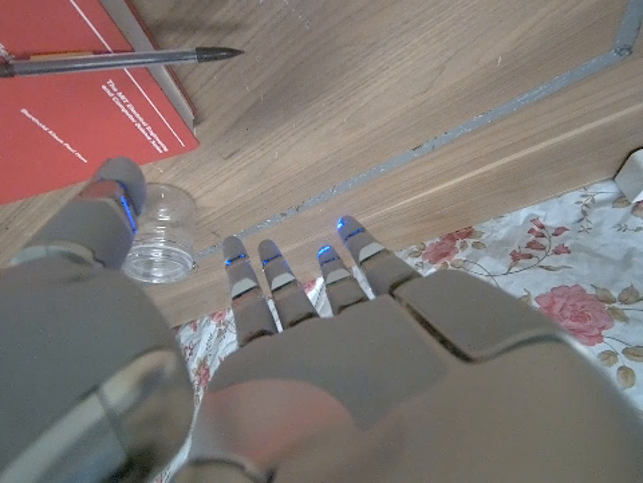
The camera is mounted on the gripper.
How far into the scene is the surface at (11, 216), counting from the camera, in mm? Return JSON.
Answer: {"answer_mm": 347}
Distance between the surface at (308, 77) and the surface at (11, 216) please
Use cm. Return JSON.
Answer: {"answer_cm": 40.1}
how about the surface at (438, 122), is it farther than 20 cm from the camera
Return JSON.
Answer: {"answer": true}
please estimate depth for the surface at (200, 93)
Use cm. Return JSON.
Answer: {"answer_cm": 25.7}
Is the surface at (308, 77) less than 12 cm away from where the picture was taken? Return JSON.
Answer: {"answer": false}
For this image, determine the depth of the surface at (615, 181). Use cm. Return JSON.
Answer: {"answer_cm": 49.7}
